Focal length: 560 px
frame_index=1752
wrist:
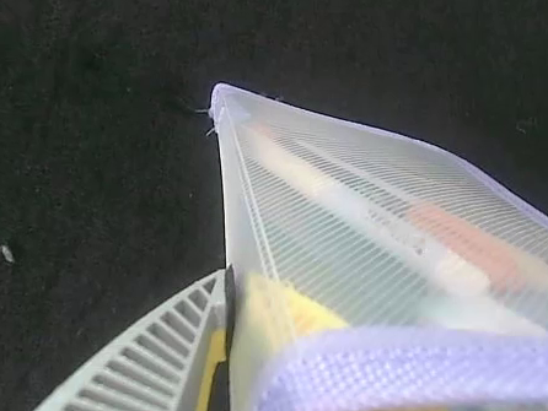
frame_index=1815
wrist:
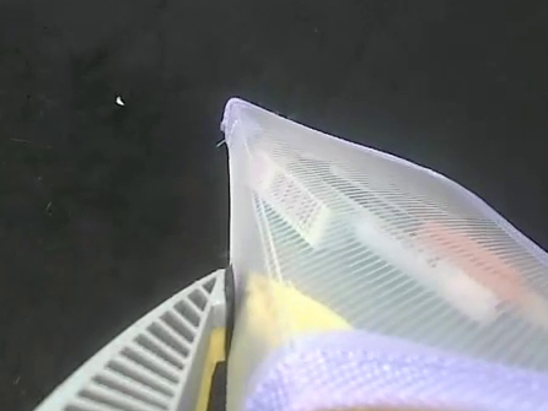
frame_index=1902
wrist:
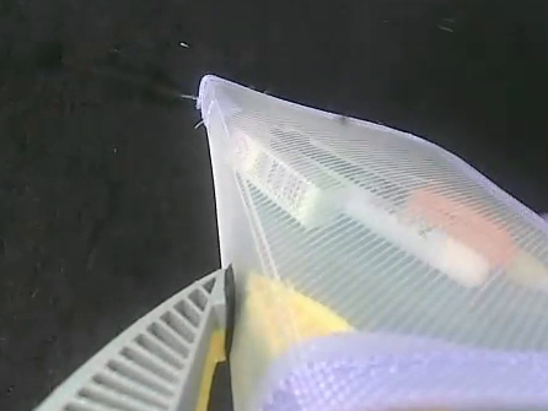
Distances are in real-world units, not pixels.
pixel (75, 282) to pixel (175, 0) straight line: 14.5 cm
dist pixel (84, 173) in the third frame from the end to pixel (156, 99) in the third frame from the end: 4.7 cm
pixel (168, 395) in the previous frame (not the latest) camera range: 9.5 cm
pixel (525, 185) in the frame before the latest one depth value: 28.5 cm
